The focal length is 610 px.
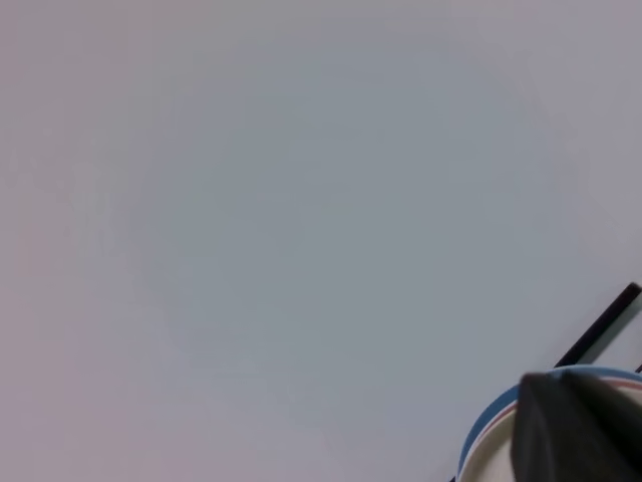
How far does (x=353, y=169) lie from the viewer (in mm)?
489

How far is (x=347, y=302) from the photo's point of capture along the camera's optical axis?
49.7 centimetres

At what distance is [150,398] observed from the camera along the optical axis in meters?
0.506

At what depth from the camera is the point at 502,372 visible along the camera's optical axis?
1.612 ft

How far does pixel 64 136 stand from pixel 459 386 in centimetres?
37.7

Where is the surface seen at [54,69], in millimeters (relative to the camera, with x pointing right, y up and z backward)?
(-205, 152, -494)

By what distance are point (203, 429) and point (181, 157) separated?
224 millimetres

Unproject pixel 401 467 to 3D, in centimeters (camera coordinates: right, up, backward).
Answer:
(7.4, -16.9, -49.8)

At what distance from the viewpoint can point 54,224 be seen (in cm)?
50.0

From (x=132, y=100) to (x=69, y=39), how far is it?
0.070 metres

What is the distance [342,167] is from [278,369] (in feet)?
0.567

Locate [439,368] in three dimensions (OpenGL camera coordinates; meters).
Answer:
(0.105, -0.088, -0.495)

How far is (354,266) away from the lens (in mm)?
495

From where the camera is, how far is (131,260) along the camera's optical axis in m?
0.500

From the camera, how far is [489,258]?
1.599 feet

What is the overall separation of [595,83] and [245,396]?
0.370m

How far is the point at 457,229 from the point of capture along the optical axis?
488mm

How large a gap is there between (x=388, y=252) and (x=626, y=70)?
8.98 inches
